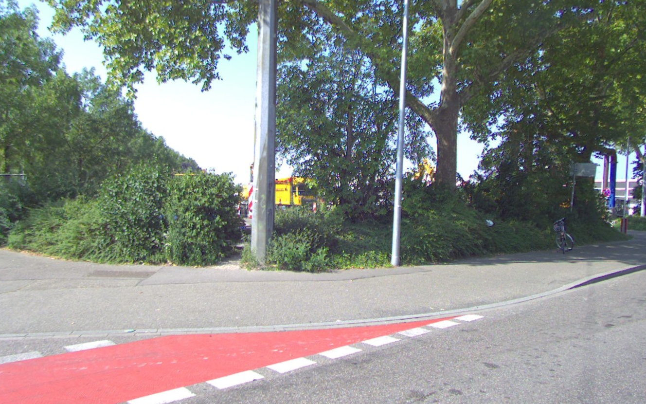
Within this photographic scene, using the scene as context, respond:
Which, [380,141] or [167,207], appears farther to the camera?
[380,141]

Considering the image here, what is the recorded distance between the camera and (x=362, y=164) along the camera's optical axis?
13.0 meters

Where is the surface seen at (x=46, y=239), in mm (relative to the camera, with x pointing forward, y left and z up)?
(11092, 6707, -877)

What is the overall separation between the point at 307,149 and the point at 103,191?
5.33m

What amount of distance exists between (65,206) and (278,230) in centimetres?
524

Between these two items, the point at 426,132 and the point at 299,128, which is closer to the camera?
the point at 299,128

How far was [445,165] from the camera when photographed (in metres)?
15.5

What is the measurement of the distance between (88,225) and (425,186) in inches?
357

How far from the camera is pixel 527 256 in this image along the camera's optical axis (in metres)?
14.1

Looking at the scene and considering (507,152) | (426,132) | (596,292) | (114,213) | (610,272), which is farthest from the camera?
(507,152)

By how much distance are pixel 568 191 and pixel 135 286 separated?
19.7 m

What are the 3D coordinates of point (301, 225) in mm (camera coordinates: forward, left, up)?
(10857, 500, -497)

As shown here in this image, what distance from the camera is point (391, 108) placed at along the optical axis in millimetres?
13435

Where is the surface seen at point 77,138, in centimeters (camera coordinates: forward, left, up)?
(3098, 1653, 414)

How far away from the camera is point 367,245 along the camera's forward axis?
1174 cm

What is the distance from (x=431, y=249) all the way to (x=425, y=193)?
2.01 metres

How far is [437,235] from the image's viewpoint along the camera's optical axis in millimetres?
12539

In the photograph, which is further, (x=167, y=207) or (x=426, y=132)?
(x=426, y=132)

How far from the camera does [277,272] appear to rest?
31.4 ft

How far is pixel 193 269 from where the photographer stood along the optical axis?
9.53 metres

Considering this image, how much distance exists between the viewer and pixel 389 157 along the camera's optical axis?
561 inches

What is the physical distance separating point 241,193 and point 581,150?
1806 cm

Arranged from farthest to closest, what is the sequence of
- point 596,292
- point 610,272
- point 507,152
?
point 507,152
point 610,272
point 596,292
